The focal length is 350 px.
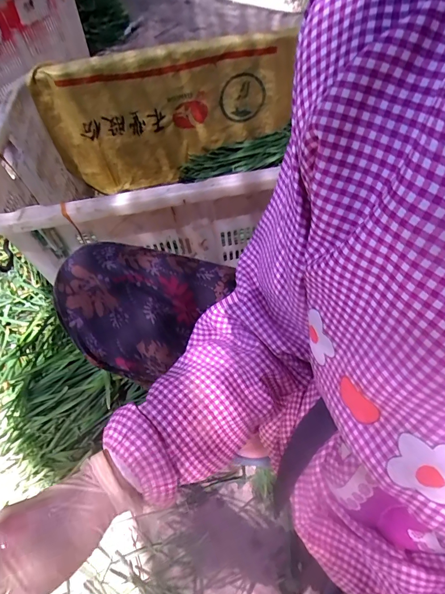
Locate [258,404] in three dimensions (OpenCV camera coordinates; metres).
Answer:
(0.034, 0.102, 0.330)

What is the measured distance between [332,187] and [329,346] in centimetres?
10.9

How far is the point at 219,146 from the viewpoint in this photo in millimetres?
940

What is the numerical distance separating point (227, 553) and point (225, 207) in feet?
1.78

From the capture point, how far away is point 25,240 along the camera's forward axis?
0.51 meters

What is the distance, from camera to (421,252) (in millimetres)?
142

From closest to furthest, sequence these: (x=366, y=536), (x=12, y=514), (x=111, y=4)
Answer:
(x=12, y=514) → (x=366, y=536) → (x=111, y=4)

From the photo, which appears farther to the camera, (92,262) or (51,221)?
(51,221)

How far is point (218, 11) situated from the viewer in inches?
82.23

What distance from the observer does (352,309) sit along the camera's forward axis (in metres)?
0.20

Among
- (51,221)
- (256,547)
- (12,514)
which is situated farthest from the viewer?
(256,547)

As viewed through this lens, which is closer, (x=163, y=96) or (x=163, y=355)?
(x=163, y=355)

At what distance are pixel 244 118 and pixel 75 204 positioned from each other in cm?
59.4

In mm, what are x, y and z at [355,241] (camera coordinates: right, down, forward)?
(65, -27, 171)

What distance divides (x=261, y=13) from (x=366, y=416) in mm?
2472

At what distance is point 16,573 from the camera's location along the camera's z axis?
222mm

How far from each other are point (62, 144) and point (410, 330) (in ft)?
2.77

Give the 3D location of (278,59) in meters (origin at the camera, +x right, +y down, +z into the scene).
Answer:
(0.130, -0.553, 0.810)

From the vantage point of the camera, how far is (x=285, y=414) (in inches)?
14.92

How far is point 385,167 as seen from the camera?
0.17 meters

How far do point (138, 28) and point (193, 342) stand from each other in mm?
2074

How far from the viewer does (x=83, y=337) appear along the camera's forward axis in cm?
37.0
